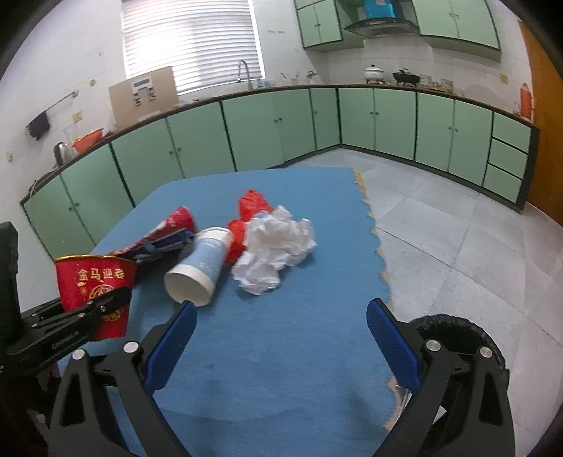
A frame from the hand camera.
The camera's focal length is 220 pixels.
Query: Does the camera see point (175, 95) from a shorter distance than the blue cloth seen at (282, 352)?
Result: no
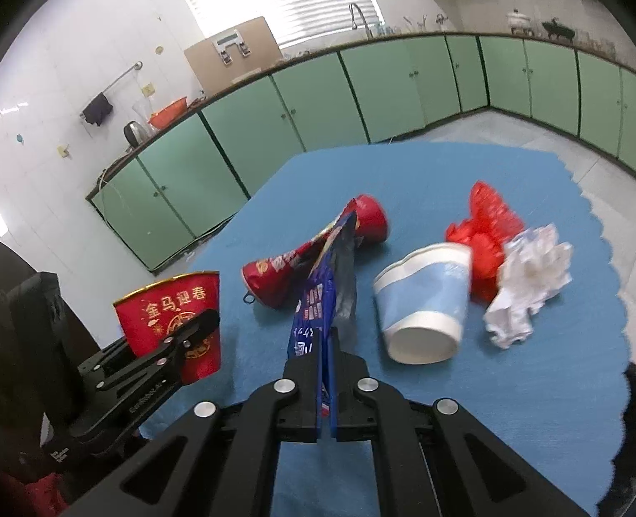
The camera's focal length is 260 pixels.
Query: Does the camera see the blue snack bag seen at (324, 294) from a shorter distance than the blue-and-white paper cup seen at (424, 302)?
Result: yes
